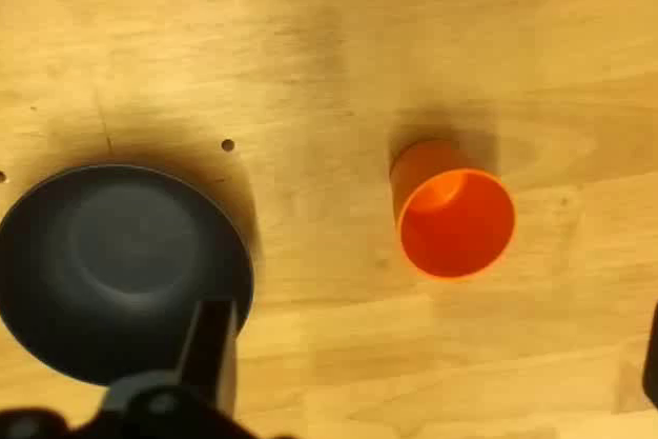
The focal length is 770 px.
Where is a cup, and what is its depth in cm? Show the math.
Position in the image: (451, 198)
Edges: (446, 140), (461, 278)
Span in pixels = √((461 - 446)² + (278 - 140)²) = 139 px
True span ≈ 9.5 cm
Depth = focal length × true span / span in pixels = 770 × 9.5 / 139 = 52.6 cm
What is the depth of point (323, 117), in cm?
53.1
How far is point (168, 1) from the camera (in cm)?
48.9
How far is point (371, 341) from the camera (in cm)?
62.2
